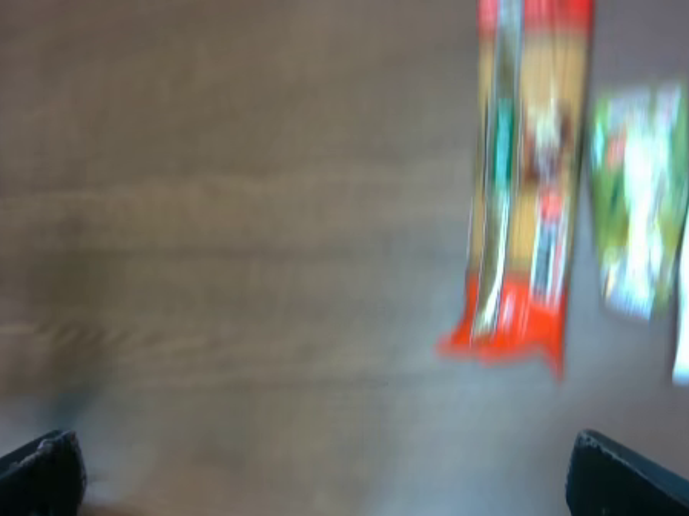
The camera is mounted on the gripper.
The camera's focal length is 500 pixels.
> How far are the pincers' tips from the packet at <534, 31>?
The packet at <534, 31> sits 38.5cm from the gripper's fingertips.
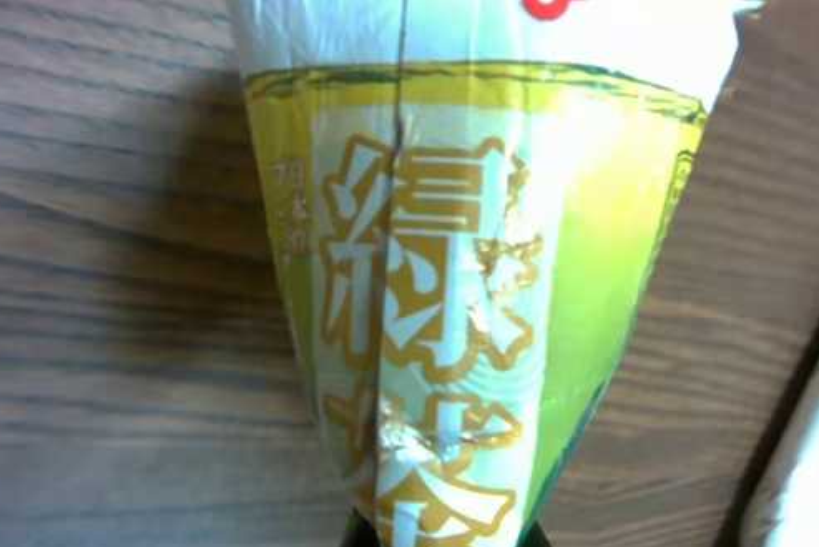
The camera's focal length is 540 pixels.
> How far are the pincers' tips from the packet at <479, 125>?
The packet at <479, 125> sits 6.5cm from the gripper's fingertips.
